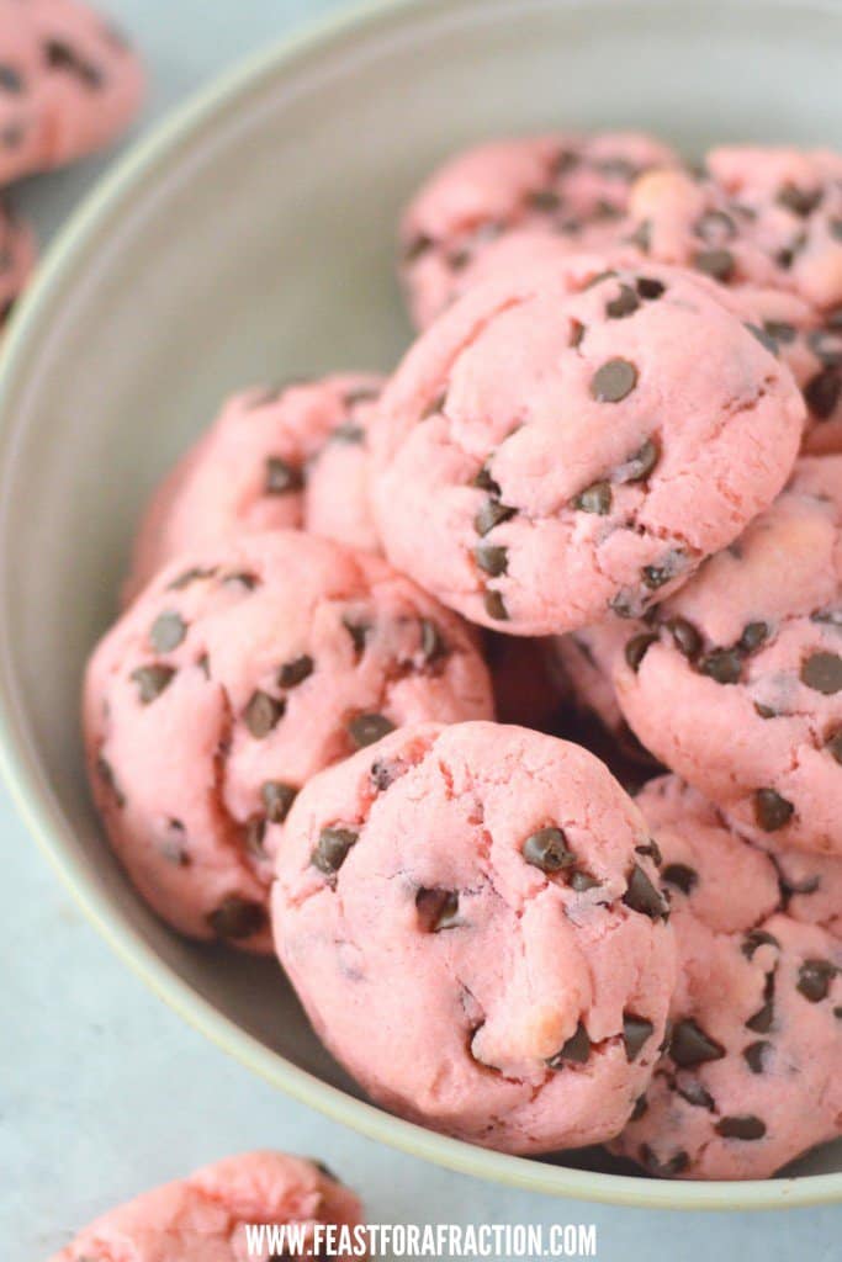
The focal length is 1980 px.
[INFO] breadth of the round cookie @ [577, 441]: 2.2 inches.
[INFO] measured depth of the round cookie @ [577, 441]: 10.0 inches.
